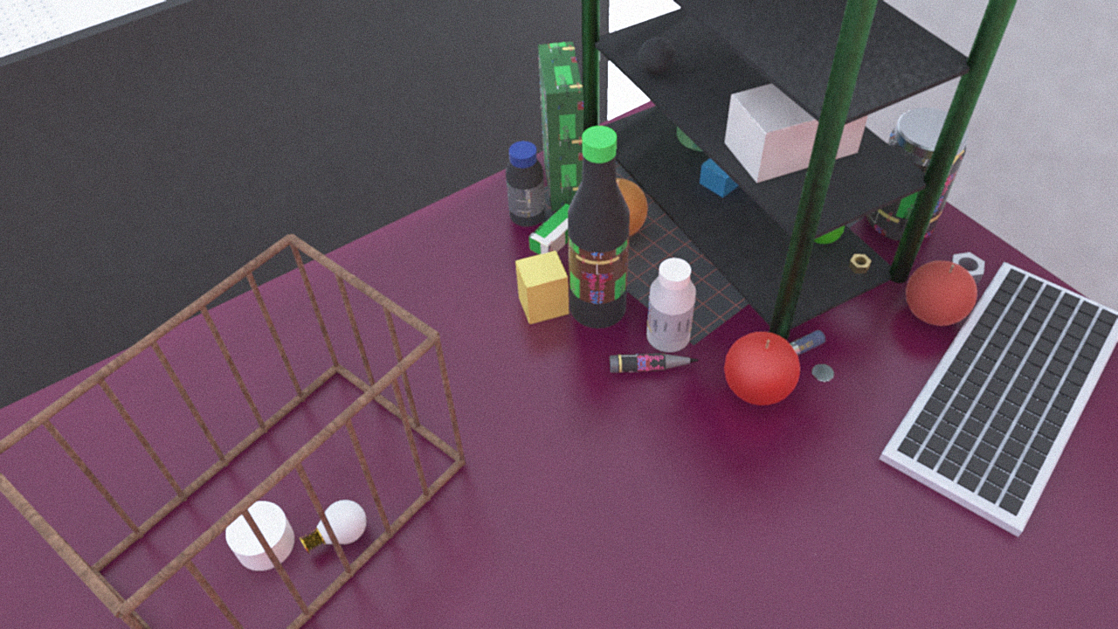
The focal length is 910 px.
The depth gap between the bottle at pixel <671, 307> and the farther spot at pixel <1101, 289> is 0.425 m.
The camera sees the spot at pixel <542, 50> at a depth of 0.996 m.
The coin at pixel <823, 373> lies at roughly 0.911 m from the camera.
